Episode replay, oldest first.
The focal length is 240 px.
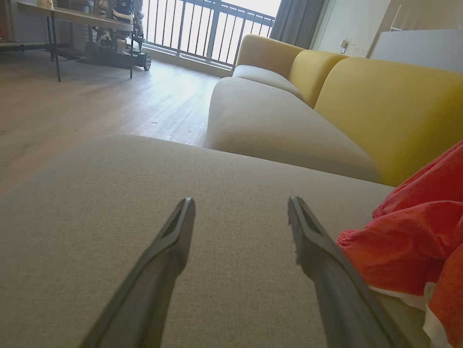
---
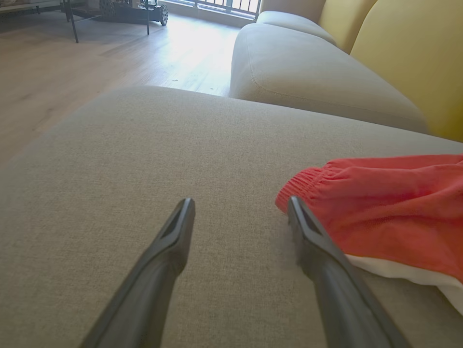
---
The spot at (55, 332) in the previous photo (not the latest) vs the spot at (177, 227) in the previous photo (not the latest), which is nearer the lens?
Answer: The spot at (177, 227) in the previous photo (not the latest).
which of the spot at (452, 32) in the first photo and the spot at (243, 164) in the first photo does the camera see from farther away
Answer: The spot at (452, 32) in the first photo.
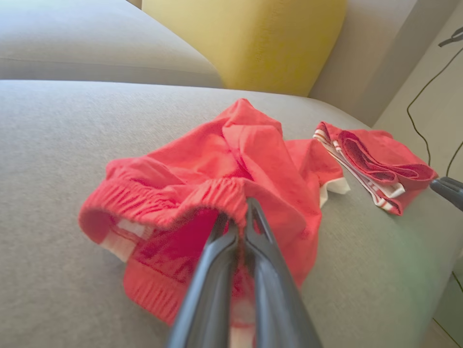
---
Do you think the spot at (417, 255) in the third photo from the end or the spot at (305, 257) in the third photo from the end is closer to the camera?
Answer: The spot at (305, 257) in the third photo from the end.
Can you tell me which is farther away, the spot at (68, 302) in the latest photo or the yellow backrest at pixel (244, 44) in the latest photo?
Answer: The yellow backrest at pixel (244, 44) in the latest photo.
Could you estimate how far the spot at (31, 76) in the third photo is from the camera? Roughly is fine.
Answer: 0.44 meters.
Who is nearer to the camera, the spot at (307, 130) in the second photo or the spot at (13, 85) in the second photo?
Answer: The spot at (307, 130) in the second photo.
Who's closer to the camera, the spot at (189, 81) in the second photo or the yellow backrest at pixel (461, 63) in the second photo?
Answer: The yellow backrest at pixel (461, 63) in the second photo.
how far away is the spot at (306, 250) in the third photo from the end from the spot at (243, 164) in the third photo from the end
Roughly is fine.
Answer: 0.37 meters.
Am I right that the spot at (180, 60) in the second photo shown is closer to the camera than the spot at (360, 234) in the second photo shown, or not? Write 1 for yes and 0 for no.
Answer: 0
